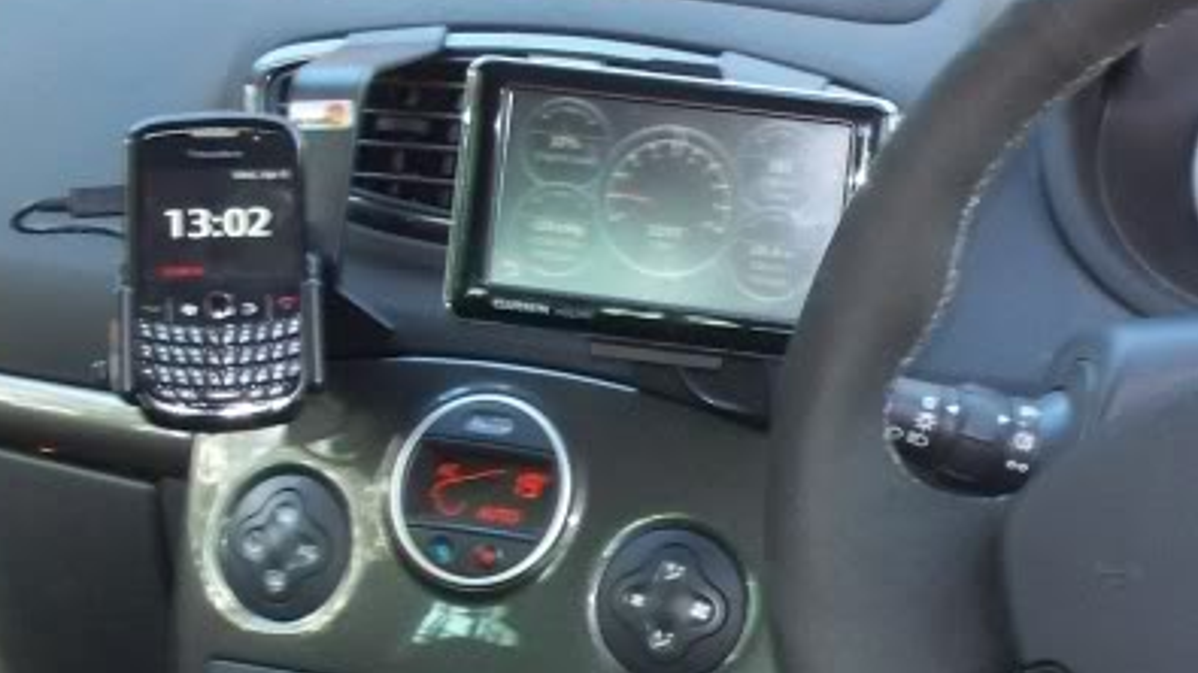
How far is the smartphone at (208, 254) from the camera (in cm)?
112.2
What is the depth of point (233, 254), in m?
1.099
